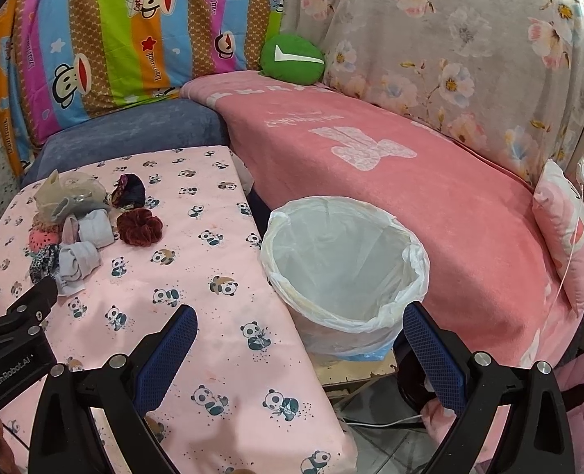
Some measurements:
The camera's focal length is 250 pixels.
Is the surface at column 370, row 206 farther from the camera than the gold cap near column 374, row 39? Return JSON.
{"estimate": null}
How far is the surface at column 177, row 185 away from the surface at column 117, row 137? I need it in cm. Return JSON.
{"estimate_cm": 44.9}
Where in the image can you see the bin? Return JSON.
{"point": [343, 264]}
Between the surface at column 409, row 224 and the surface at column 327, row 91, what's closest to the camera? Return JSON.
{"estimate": "surface at column 409, row 224"}
